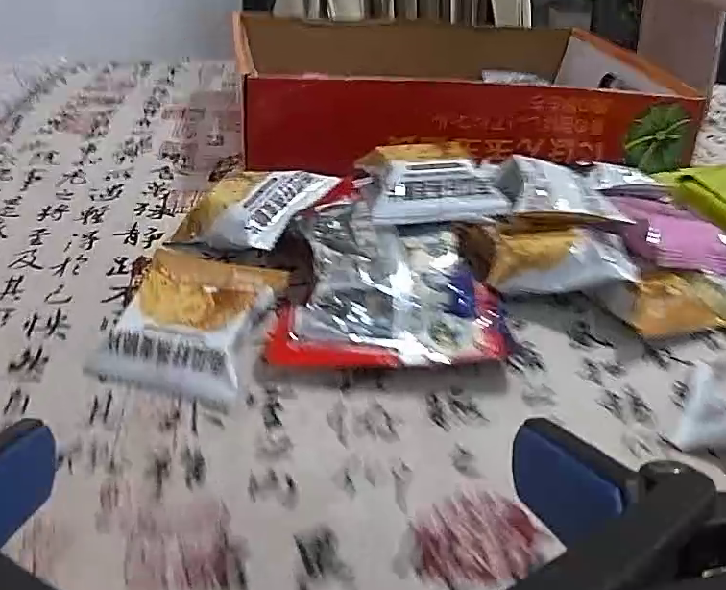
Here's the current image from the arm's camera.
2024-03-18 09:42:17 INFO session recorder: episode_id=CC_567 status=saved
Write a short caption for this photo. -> A gripper faces scattered snack-style packets in front of an open red box on a calligraphy-print cloth.
How far away from the viewer does the open red cardboard box @ (450, 100) sit (cm)? -> Approximately 41.7 centimetres
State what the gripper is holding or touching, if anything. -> The gripper's jaws are open, with nothing visible between them.
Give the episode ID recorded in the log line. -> CC_567
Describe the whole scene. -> Several shiny snack-style packets, many of them yellow and white, are scattered on a surface covered with a pale cloth printed with black calligraphy and reddish patches. An open red cardboard box sits behind them, and two blue-padded gripper jaws show at the bottom of the view. The image is somewhat blurry.
I'd like the distance from the camera to the spot at pixel (193, 120). Measure in cm. -> Approximately 52.8 centimetres
The open red cardboard box @ (450, 100) is how far from the spot at pixel (356, 6) (cm)? -> Approximately 94.7 centimetres
